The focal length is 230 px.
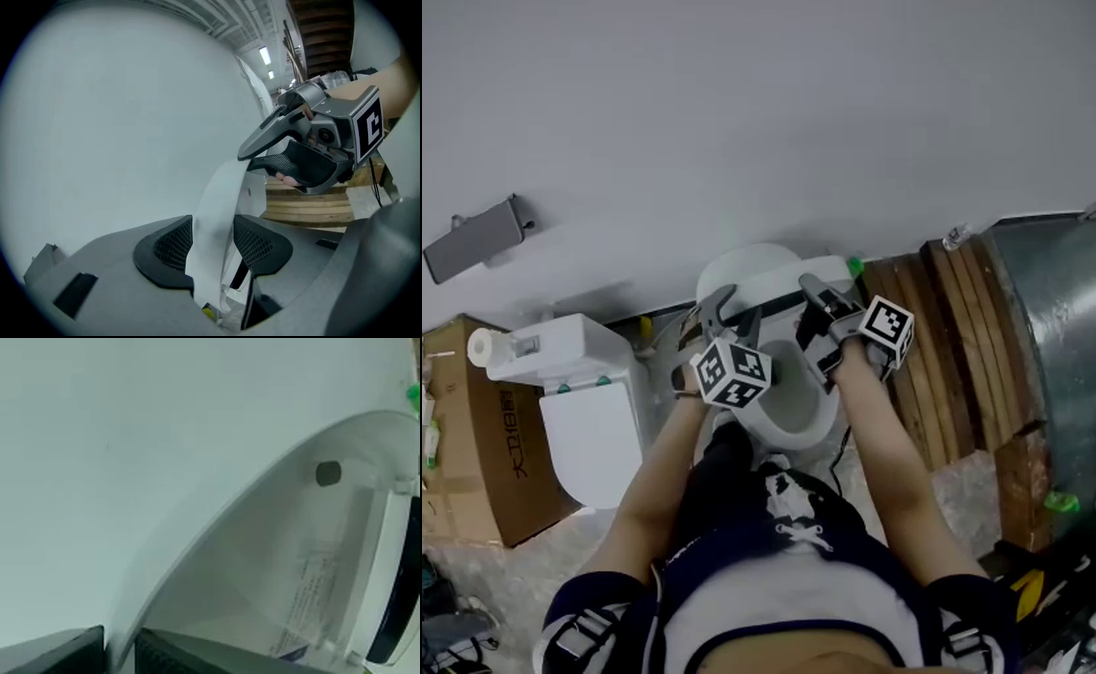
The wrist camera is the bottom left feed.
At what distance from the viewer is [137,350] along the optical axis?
352 millimetres

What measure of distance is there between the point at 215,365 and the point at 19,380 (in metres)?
0.351

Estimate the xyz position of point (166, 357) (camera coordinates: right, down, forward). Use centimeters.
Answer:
(-5.9, -26.2, 37.5)

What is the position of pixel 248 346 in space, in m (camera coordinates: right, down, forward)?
(0.094, -0.306, 0.432)

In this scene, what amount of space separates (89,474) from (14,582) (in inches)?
10.19

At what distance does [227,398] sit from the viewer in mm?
430

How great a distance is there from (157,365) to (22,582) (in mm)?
476

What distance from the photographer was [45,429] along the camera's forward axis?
12.23 inches

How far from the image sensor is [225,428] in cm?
43.7

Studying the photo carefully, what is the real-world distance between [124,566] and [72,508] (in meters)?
0.146

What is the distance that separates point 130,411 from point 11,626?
0.499 meters

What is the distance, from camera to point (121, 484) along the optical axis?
0.379 m

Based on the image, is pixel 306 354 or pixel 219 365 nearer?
pixel 219 365

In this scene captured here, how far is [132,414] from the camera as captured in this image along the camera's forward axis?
0.367 meters

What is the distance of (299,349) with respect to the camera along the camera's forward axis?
48.0cm

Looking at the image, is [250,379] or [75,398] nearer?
[75,398]

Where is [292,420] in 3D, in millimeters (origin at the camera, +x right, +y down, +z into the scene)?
(174, -171, 492)

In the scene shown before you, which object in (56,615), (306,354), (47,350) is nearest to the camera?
(47,350)

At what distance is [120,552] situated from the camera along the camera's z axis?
397 millimetres

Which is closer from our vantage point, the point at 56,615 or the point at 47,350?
the point at 47,350

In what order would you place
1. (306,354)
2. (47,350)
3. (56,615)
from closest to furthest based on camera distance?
(47,350), (56,615), (306,354)

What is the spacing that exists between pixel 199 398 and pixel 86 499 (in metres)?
0.269

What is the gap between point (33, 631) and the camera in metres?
0.349
